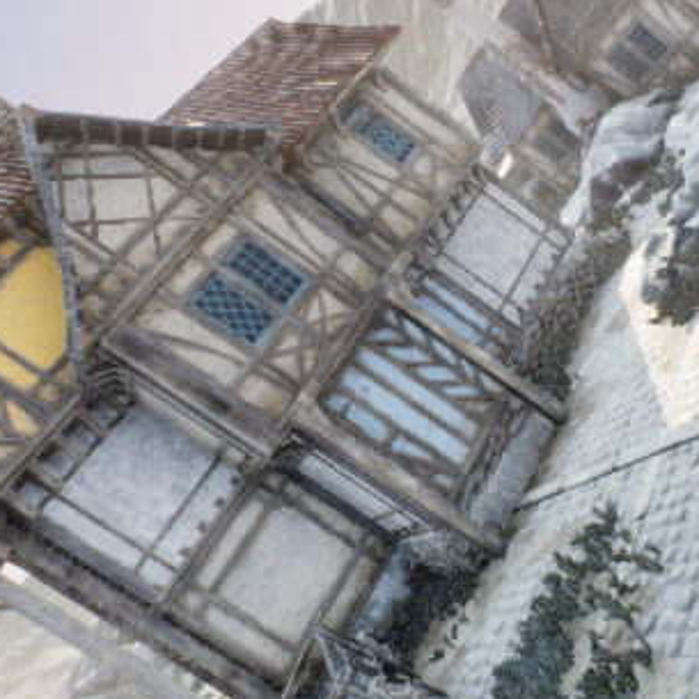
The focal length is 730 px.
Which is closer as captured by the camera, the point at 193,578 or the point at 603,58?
the point at 193,578

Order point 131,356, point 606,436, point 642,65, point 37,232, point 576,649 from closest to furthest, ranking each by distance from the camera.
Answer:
point 576,649, point 606,436, point 131,356, point 37,232, point 642,65

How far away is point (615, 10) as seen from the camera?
1926 cm

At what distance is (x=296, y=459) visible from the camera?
13.3 meters

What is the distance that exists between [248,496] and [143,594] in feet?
7.26

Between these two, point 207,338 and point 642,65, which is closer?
point 207,338

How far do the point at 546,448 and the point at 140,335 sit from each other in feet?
23.0

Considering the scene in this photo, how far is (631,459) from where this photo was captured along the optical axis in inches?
372

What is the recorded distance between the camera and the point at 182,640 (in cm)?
1287

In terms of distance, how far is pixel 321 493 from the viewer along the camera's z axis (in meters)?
14.1

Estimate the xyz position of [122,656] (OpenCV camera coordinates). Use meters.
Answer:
(-3.38, 4.70, 12.58)

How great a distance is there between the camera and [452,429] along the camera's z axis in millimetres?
12709

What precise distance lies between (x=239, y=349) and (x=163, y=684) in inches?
211

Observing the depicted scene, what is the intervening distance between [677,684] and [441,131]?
12.3 metres

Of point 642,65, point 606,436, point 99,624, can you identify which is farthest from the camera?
point 99,624

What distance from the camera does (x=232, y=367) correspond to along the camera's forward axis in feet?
39.4

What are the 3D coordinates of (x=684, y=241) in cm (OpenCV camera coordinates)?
(560, -181, 1141)

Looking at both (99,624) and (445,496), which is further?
(99,624)

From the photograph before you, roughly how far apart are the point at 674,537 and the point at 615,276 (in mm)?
8815

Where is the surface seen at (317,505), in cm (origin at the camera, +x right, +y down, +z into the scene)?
(-47, 280, 1404)

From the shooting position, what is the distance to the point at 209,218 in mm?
12622

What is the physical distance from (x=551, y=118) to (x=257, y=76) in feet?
39.6

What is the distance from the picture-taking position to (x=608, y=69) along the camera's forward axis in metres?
21.0
